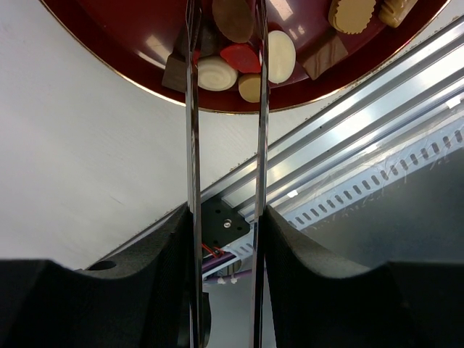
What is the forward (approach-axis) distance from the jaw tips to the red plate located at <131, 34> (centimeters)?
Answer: 14.0
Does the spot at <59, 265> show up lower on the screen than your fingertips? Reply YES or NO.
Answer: YES
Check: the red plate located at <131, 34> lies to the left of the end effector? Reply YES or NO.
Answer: YES
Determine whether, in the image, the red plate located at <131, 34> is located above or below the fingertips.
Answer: above
